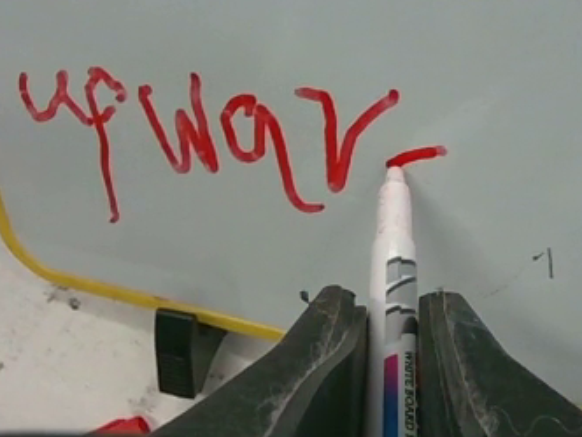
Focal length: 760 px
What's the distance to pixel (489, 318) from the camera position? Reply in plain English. Depth: 8.2 in.
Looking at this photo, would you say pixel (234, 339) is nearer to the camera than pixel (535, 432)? no
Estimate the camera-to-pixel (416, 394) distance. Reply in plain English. It's 4.8 in away.
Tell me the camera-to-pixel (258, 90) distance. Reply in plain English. Somewhere near 7.9 in.
